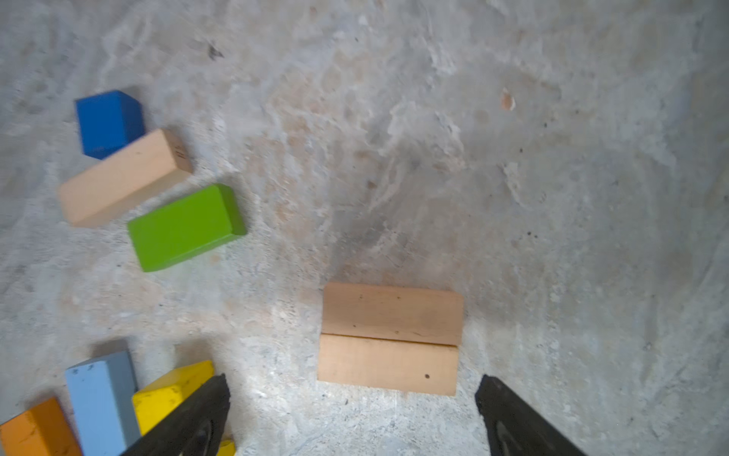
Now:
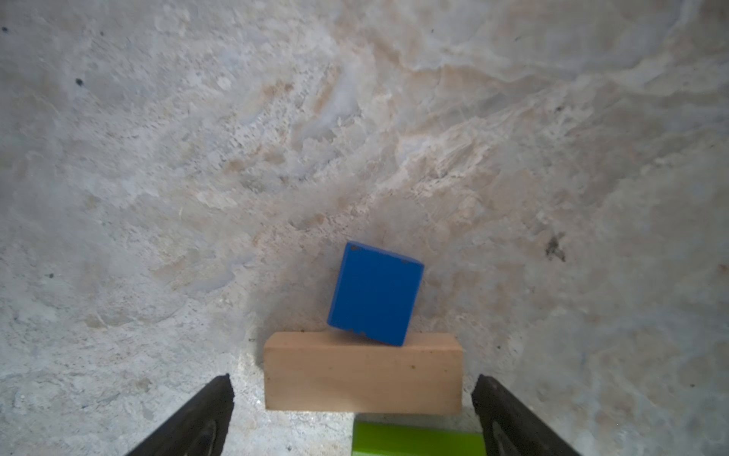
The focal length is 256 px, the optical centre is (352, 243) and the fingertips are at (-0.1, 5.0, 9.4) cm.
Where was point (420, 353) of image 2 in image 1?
[139, 143]
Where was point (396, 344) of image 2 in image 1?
[124, 145]
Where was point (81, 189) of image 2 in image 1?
out of view
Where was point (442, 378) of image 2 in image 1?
[157, 150]
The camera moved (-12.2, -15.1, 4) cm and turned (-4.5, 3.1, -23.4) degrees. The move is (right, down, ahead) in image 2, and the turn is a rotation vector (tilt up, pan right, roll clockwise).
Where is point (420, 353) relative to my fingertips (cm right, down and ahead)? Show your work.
Same point in image 1: (139, 143)
Lens distortion: small
Corrected for the turn = (139, 143) rotated by (4.5, -3.1, 23.4) degrees = (172, 26)
Shift in y = 26 − 353 = -327 px
Pixels from centre = 26 − 243 = -217 px
Depth = (focal length × move down − pixels from centre × move ahead) / shift = (256 × (-15.1) − (-217) × 4) / (-327) = (-3865.6 − (-868)) / (-327) = -2997.6 / (-327) = 9.2 cm
Right of the camera ≈ 2.5 cm
Down from the camera ≈ 3.7 cm
From the fingertips = (right, down, depth) − fingertips = (2.5, 3.7, 9.2) − (-0.1, 5.0, 9.4) = (2.6, -1.3, -0.2) cm
If I closed now, would that point be between the fingertips? maybe
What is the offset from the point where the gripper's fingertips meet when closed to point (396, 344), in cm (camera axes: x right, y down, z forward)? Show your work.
Same point in image 1: (124, 145)
Lens distortion: small
Corrected for the turn = (124, 145) rotated by (4.5, -3.1, 23.4) degrees = (155, 21)
Shift in y = 21 − 344 = -323 px
Pixels from centre = 21 − 243 = -222 px
Depth = (focal length × move down − pixels from centre × move ahead) / shift = (256 × (-15.1) − (-222) × 4) / (-323) = (-3865.6 − (-888)) / (-323) = -2977.6 / (-323) = 9.2 cm
Right of the camera ≈ 1.6 cm
Down from the camera ≈ 3.4 cm
From the fingertips = (right, down, depth) − fingertips = (1.6, 3.4, 9.2) − (-0.1, 5.0, 9.4) = (1.7, -1.6, -0.2) cm
If I closed now, would that point be between the fingertips? maybe
